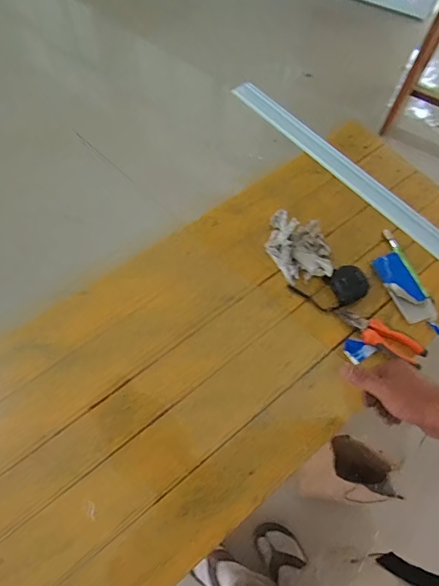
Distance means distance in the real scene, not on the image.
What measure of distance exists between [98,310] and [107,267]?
1.87 m

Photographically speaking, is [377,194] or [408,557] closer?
[377,194]

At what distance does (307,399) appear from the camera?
0.68 metres

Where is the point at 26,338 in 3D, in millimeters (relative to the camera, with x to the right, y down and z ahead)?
(-336, 78, 717)

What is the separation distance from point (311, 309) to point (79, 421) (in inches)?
17.24

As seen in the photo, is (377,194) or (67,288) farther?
(67,288)

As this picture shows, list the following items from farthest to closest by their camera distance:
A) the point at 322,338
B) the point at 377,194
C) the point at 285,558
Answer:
the point at 285,558 > the point at 377,194 > the point at 322,338

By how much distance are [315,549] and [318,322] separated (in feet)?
2.86

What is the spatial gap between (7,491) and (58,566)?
129 millimetres

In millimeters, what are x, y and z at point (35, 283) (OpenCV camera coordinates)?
(-1044, -51, 2331)

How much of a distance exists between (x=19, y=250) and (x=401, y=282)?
2.06 metres

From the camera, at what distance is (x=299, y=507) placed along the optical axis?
4.362 feet

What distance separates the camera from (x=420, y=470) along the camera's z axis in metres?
1.04

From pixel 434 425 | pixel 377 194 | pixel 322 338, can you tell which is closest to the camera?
pixel 434 425

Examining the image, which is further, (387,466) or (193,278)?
(387,466)

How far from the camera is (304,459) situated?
0.65 meters

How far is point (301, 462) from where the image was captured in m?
0.65

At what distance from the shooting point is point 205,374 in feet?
2.25

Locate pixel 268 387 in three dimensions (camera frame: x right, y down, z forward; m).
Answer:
(0.081, 0.156, 0.677)

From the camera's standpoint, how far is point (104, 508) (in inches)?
23.51

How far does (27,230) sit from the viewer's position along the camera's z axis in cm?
224.4

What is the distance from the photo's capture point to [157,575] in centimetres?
56.1

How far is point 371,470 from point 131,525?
73.2 centimetres
